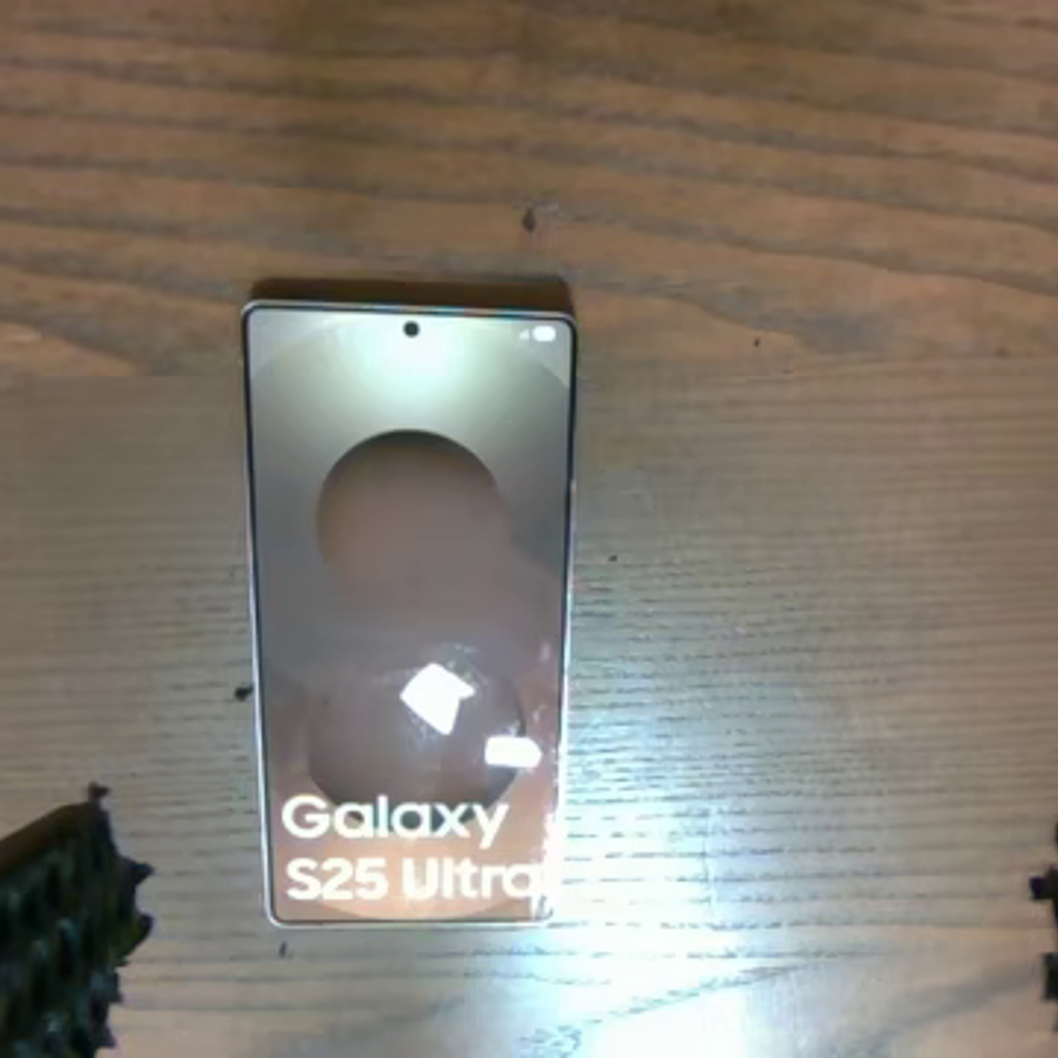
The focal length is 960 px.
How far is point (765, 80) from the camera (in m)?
0.22
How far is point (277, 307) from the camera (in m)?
0.21
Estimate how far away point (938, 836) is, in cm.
28.0
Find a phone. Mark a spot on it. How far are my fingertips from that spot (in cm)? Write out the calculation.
Where the fingertips would meet: pixel (603, 867), depth ~ 9.5 cm
Phone: pixel (412, 392), depth ~ 22.2 cm
Ahead = object depth - fingertip depth = 22.2 - 9.5 = 12.7 cm
Right of the fingertips ~ -4.6 cm
Down from the fingertips ~ -6.6 cm
Distance = sqrt(ahead**2 + right**2 + down**2) = sqrt(12.7**2 + (-4.6)**2 + (-6.6)**2) = 15.0 cm
